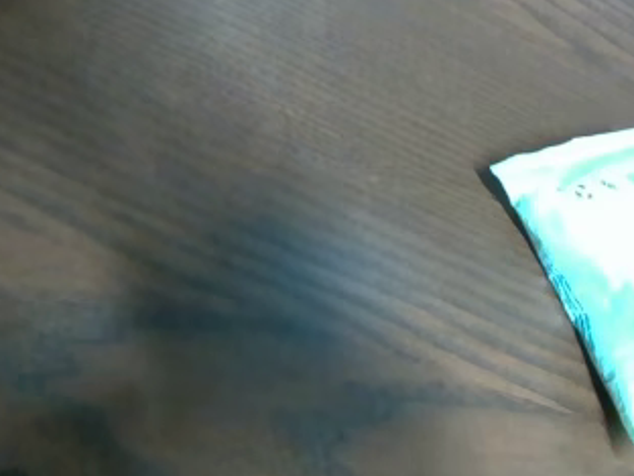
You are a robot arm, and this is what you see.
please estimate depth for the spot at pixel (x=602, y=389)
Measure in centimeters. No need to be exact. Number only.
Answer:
25
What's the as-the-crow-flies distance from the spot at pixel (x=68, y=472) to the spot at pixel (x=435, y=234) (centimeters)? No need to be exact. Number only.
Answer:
15
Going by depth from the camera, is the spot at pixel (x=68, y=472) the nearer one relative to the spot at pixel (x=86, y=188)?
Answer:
Yes.
